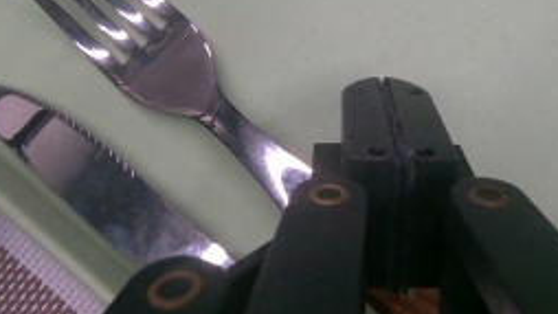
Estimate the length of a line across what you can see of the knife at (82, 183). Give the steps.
Actual size ≈ 1.5 cm
Edge pixels: (67, 202), (111, 151)
Size in the image = √((111 - 67)² + (202 - 151)²) = 67 px
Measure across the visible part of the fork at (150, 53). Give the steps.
Actual size ≈ 2.4 cm
Edge pixels: (118, 87), (186, 18)
Size in the image = √((186 - 118)² + (87 - 18)²) = 97 px
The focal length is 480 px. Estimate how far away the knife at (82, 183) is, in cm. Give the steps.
Distance = focal length · actual size / size in the image = 480 · 1.5 / 67 = 10.7 cm
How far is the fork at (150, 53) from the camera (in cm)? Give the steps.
Distance = focal length · actual size / size in the image = 480 · 2.4 / 97 = 11.9 cm
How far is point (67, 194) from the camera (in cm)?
11.1
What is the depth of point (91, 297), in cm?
10.9
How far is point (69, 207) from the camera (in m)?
0.110
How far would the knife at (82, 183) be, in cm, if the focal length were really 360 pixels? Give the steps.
Distance = focal length · actual size / size in the image = 360 · 1.5 / 67 = 8.1 cm
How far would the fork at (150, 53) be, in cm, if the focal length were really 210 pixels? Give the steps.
Distance = focal length · actual size / size in the image = 210 · 2.4 / 97 = 5.2 cm
